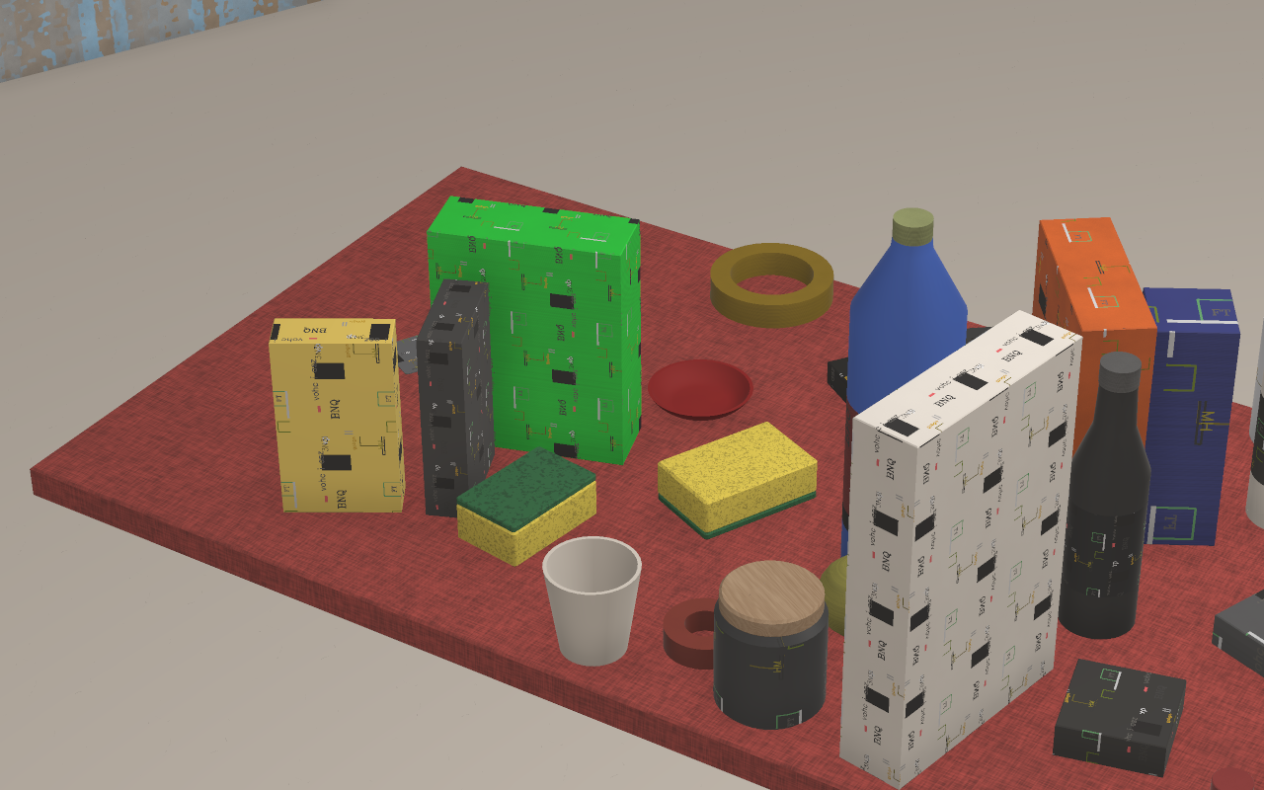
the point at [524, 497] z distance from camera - 2.32 m.
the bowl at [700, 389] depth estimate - 2.52 m.
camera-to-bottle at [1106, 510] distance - 2.16 m.
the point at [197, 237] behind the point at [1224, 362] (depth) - 2.28 m.
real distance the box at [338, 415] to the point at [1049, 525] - 0.58 m.
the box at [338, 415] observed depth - 2.32 m.
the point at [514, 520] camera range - 2.30 m.
